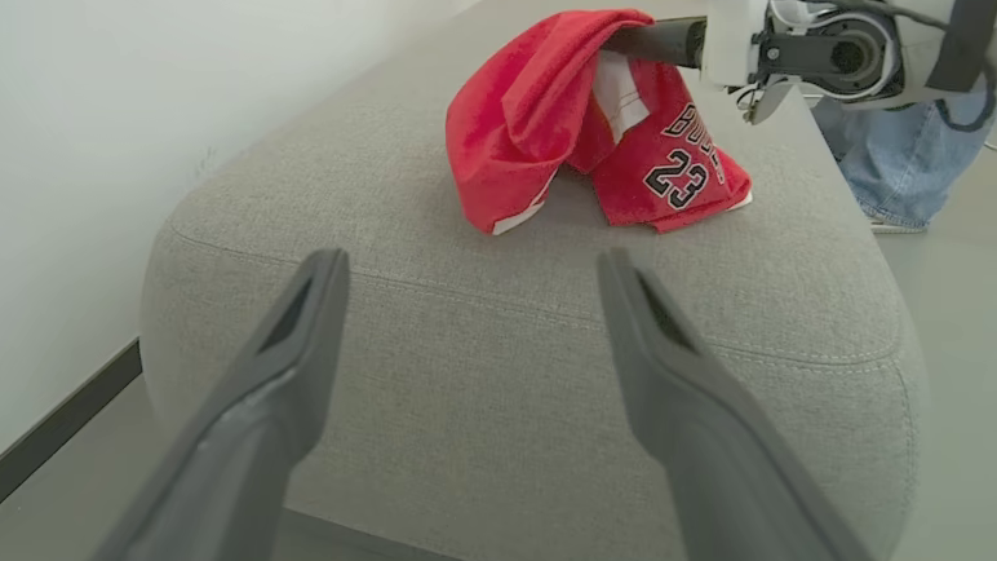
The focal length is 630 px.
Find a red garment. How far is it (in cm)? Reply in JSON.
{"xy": [575, 106], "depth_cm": 35.7}
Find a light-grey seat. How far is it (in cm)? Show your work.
Position in the image: (478, 464)
Edges: (199, 188), (920, 369)
Span in the image = sqrt((920 - 199)^2 + (369 - 188)^2) = 743 px
Physical span ≈ 51.1 cm
Depth = focal length * physical span / span in the image = 630 * 51.1 / 743 = 43.3 cm
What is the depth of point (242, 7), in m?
0.856
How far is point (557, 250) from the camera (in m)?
0.411
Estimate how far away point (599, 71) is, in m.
0.395
